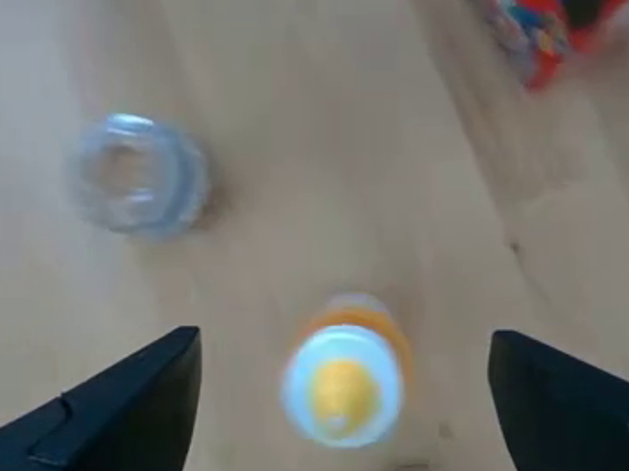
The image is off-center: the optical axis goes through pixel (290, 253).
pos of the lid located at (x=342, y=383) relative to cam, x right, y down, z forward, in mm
(12, 29, 127)
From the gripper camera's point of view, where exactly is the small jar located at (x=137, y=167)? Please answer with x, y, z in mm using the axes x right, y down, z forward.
(-49, -27, 182)
